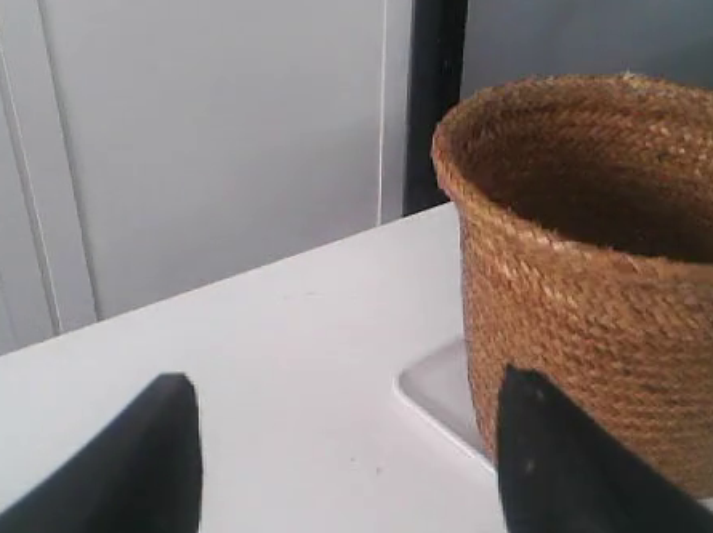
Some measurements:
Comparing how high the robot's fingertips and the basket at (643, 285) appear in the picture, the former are lower.
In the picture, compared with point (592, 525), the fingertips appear higher.
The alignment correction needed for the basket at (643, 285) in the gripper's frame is 6 inches right and 4 inches down.
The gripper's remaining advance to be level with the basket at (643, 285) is 11 inches.
